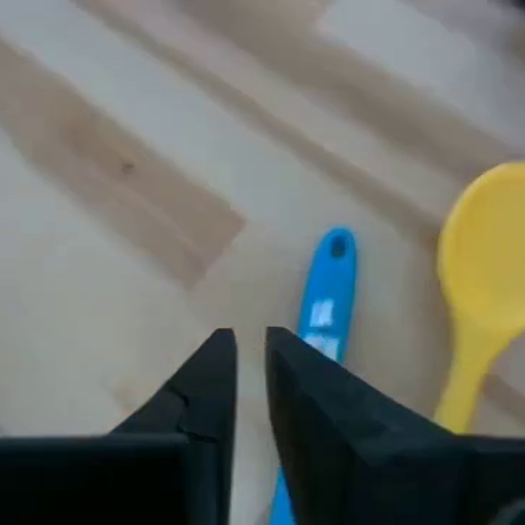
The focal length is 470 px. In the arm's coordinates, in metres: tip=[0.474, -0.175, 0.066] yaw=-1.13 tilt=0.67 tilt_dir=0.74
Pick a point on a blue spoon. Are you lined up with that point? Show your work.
Blue spoon: pixel (325, 315)
Spot straight below the gripper: (283, 370)
Error right in the picture ~ 0.017 m
Error up in the picture ~ 0.018 m
Picture right, in the arm's axes = (cos(yaw), sin(yaw)) = (cos(-1.13), sin(-1.13)) = (0.427, -0.904)
Picture up, in the arm's axes = (-sin(yaw), cos(yaw)) = (0.904, 0.427)
Move = error right * picture right + error up * picture up = 0.017 * (0.427, -0.904) + 0.018 * (0.904, 0.427) = (0.024, -0.008) m
Goal = tip + move = (0.474, -0.175) + (0.024, -0.008) = (0.498, -0.183) m
Length of the move = sqrt(0.024**2 + (-0.008)**2) = 0.025 m
Lined up (within 0.02 m)? 0.025 >= 0.02, so no
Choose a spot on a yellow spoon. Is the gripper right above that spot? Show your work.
Yellow spoon: pixel (499, 263)
Spot straight below the gripper: (283, 370)
Error right in the picture ~ 0.078 m
Error up in the picture ~ 0.035 m
Picture right, in the arm's axes = (cos(yaw), sin(yaw)) = (cos(-1.13), sin(-1.13)) = (0.427, -0.904)
Picture up, in the arm's axes = (-sin(yaw), cos(yaw)) = (0.904, 0.427)
Move = error right * picture right + error up * picture up = 0.078 * (0.427, -0.904) + 0.035 * (0.904, 0.427) = (0.065, -0.056) m
Goal = tip + move = (0.474, -0.175) + (0.065, -0.056) = (0.539, -0.231) m
Length of the move = sqrt(0.065**2 + (-0.056)**2) = 0.086 m
Lined up (within 0.02 m)? 0.086 >= 0.02, so no
